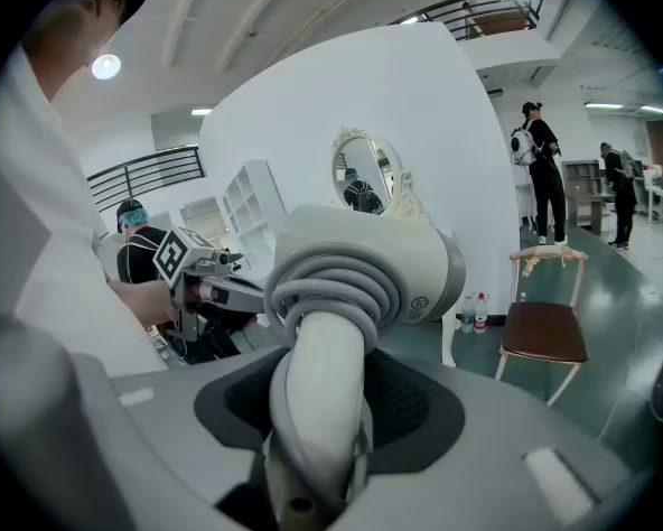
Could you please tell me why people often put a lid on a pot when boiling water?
A lid keeps the heat in, so the water boils sooner.
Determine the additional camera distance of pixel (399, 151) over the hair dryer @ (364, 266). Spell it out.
eighty-two centimetres
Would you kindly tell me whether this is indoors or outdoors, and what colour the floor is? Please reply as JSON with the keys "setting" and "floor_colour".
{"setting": "indoors", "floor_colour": "green"}
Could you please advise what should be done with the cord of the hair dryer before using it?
Unwind it fully first.
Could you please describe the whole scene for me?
A pale appliance with a grey cord coiled around it is close to the camera, in front of a curved white wall with an ornate framed mirror. A chair with a brown seat stands to the right, with bottles on the floor nearby. Several people are around the room, some wearing dark clothes and backpacks.
